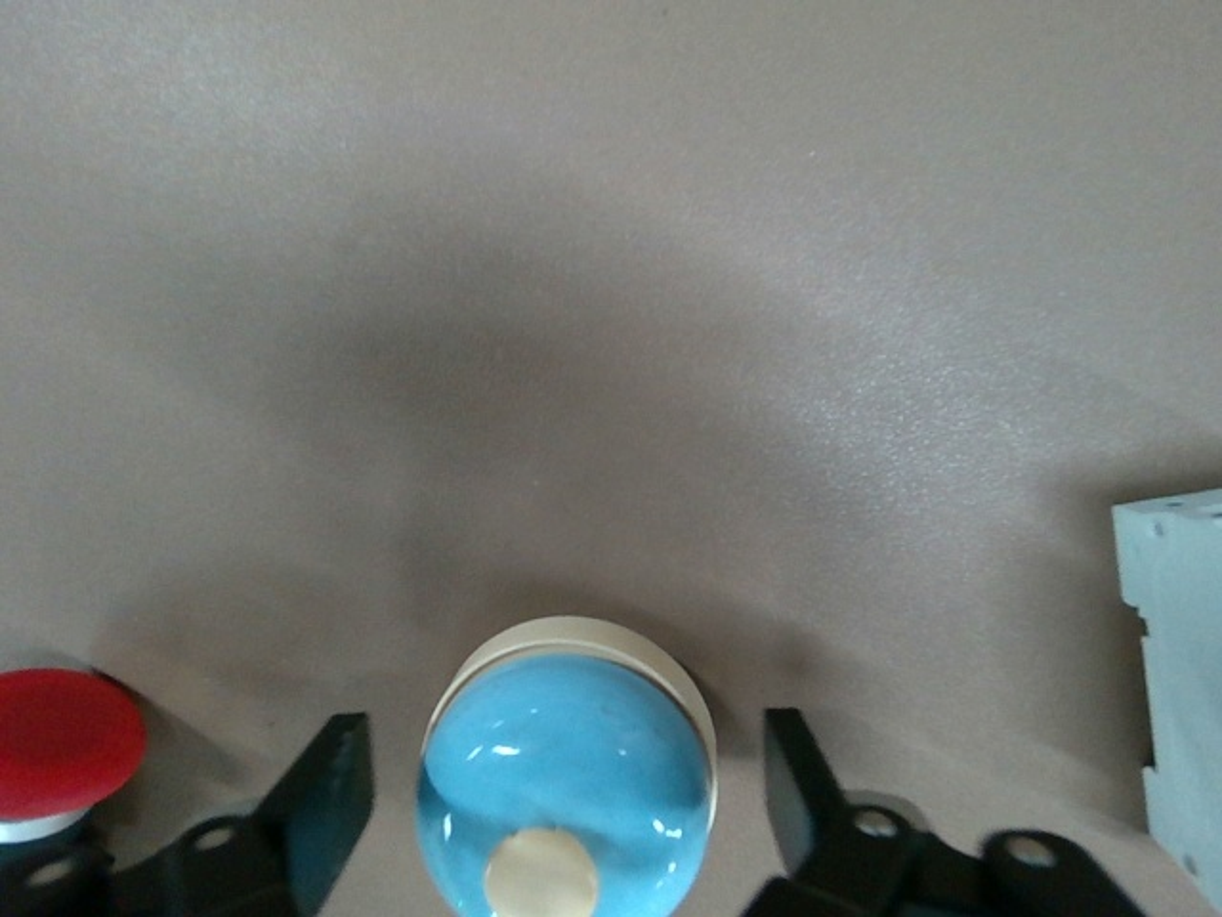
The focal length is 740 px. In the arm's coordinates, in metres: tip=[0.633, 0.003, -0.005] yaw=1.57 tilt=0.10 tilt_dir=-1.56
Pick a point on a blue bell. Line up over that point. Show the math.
Blue bell: at (568, 784)
Going straight down, the gripper lands at: (566, 730)
Gap right in the picture ≈ 0.006 m
Gap up in the picture ≈ 0.006 m (as if seen from straight overhead; perspective puts the point's pixel below the landing spot)
Picture right, in the arm's axes = (cos(yaw), sin(yaw)) = (cos(1.57), sin(1.57)) = (0.001, 1.000)
Picture up, in the arm's axes = (-sin(yaw), cos(yaw)) = (-1.000, 0.001)
Move = gap right × picture right + gap up × picture up = 0.006 × (0.001, 1.000) + 0.006 × (-1.000, 0.001) = (-0.006, 0.006) m
New position = tip + move = (0.633, 0.003) + (-0.006, 0.006) = (0.627, 0.009) m
Length of the move = √((-0.006)² + 0.006²) = 0.008 m
Already lined up (within 0.02 m)? 0.008 < 0.02, so yes
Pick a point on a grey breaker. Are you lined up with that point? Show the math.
Grey breaker: at (1175, 669)
Going straight down, the gripper lands at: (566, 730)
Gap right in the picture ≈ 0.116 m
Gap up in the picture ≈ 0.023 m
Picture right, in the arm's axes = (cos(yaw), sin(yaw)) = (cos(1.57), sin(1.57)) = (0.001, 1.000)
Picture up, in the arm's axes = (-sin(yaw), cos(yaw)) = (-1.000, 0.001)
Move = gap right × picture right + gap up × picture up = 0.116 × (0.001, 1.000) + 0.023 × (-1.000, 0.001) = (-0.023, 0.116) m
New position = tip + move = (0.633, 0.003) + (-0.023, 0.116) = (0.610, 0.119) m
Length of the move = √((-0.023)² + 0.116²) = 0.118 m
Lined up (within 0.02 m)? 0.118 ≥ 0.02, so no
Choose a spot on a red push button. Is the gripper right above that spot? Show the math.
Red push button: at (58, 747)
Going straight down, the gripper lands at: (566, 730)
Gap right in the picture ≈ -0.102 m
Gap up in the picture ≈ 0.003 m
Picture right, in the arm's axes = (cos(yaw), sin(yaw)) = (cos(1.57), sin(1.57)) = (0.001, 1.000)
Picture up, in the arm's axes = (-sin(yaw), cos(yaw)) = (-1.000, 0.001)
Move = gap right × picture right + gap up × picture up = -0.102 × (0.001, 1.000) + 0.003 × (-1.000, 0.001) = (-0.003, -0.102) m
New position = tip + move = (0.633, 0.003) + (-0.003, -0.102) = (0.630, -0.099) m
Length of the move = √((-0.003)² + (-0.102)²) = 0.102 m
Lined up (within 0.02 m)? 0.102 ≥ 0.02, so no
